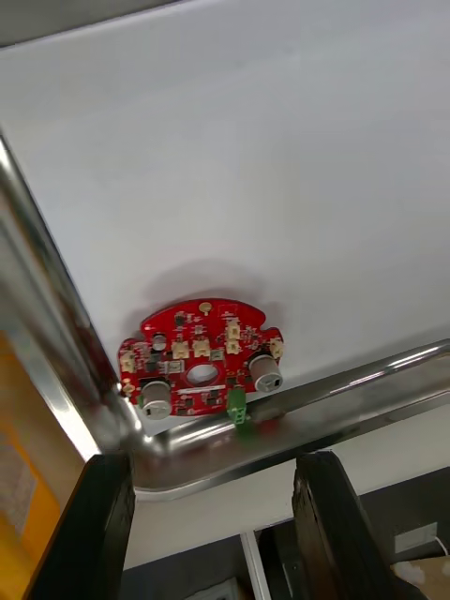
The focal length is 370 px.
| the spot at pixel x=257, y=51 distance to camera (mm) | 158 |
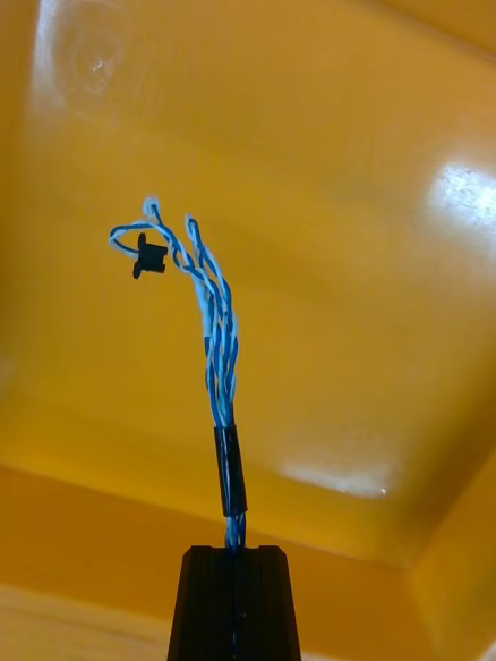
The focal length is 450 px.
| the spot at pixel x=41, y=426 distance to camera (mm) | 239 |
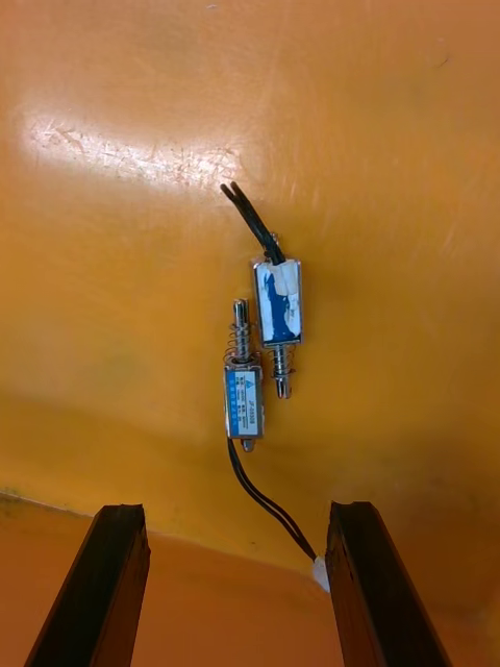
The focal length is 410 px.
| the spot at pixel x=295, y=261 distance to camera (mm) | 137 |
